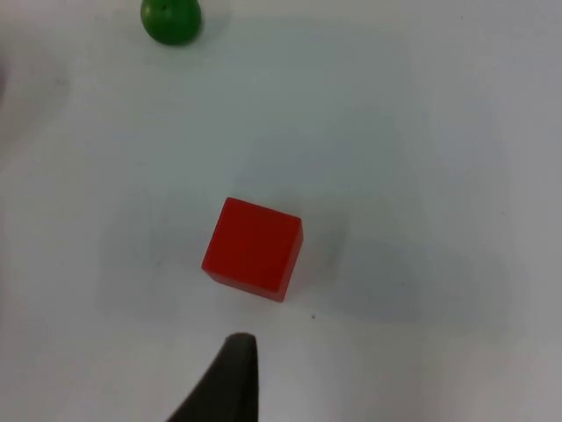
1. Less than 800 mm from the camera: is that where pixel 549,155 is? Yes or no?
Yes
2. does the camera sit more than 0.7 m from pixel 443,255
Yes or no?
No
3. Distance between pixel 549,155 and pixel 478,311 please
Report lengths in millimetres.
126 mm
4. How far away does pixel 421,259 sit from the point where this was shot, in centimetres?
36.6 cm
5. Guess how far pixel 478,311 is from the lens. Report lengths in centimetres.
35.4 cm
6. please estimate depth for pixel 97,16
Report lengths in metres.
0.440 m
